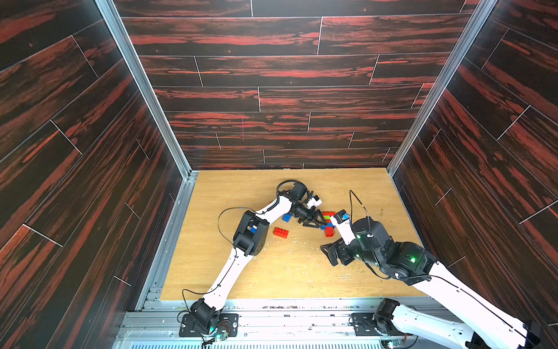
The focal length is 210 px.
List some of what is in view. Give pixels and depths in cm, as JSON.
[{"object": "red long lego", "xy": [278, 231], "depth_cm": 96.7}]
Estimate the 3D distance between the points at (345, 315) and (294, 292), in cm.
20.1
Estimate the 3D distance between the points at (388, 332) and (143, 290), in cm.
92.3
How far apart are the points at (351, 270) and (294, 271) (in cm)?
23.4
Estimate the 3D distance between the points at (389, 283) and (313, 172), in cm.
67.1
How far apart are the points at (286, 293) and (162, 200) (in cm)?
70.5
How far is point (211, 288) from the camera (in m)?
0.676
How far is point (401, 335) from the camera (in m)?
0.730
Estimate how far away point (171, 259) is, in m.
0.921
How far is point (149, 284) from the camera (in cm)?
89.5
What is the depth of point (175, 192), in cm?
116.4
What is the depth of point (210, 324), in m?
0.653
